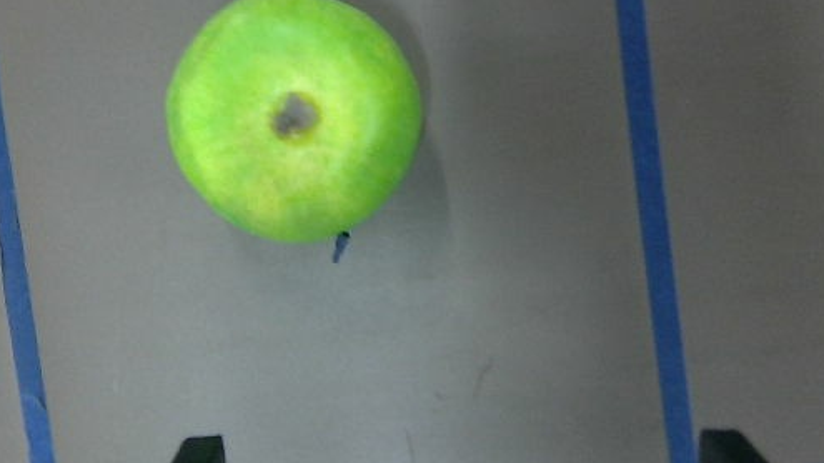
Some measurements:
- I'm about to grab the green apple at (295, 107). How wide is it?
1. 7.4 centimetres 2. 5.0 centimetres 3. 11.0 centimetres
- 1. 7.4 centimetres
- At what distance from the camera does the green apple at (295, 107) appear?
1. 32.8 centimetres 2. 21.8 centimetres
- 2. 21.8 centimetres
